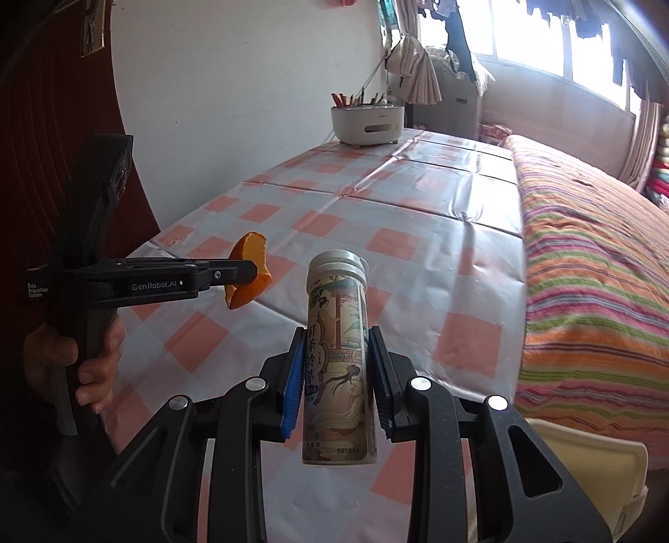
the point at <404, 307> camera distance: 230 mm
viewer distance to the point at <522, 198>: 471 mm
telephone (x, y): No telephone in view
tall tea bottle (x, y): <338, 363>
